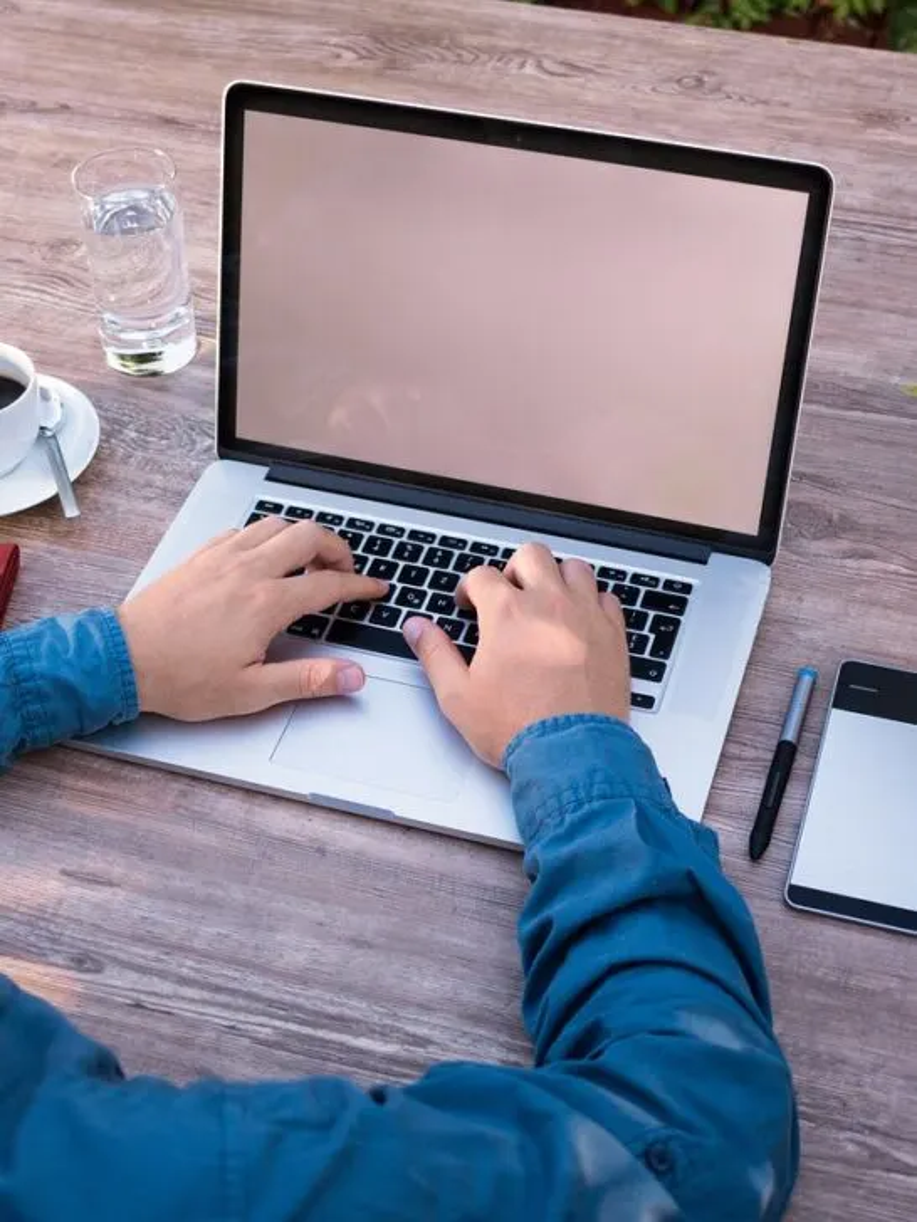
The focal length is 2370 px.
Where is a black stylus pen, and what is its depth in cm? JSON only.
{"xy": [781, 762], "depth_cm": 133.4}
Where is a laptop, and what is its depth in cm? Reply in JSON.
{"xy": [499, 418], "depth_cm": 145.3}
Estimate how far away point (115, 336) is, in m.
1.611
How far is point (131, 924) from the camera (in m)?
1.292
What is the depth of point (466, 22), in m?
1.872
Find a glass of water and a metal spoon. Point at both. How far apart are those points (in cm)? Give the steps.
Glass of water: pixel (138, 259), depth ≈ 159.8 cm
Metal spoon: pixel (56, 452), depth ≈ 150.3 cm
Gap in the image plane ≈ 14.2 cm
Depth gap = 159.8 - 150.3 = 9.5 cm
Total distance = √(gap in the image plane² + depth gap²) = √(14.2² + 9.5²) = 17.1 cm
